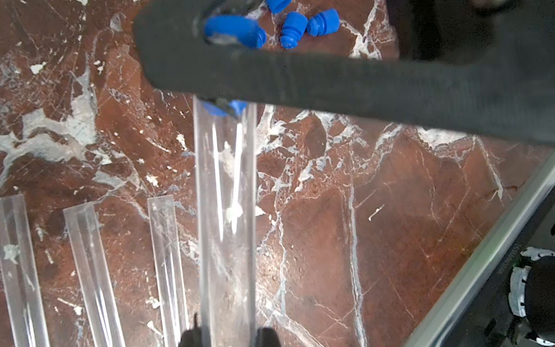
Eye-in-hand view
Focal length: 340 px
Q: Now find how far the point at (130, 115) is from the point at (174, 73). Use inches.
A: 5.6 inches
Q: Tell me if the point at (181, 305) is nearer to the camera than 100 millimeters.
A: Nope
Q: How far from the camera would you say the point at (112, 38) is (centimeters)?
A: 19.0 centimeters
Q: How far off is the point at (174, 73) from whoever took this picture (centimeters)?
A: 7.0 centimeters
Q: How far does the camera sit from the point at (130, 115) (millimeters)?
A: 194 millimeters
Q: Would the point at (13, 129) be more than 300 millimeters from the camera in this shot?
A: Nope
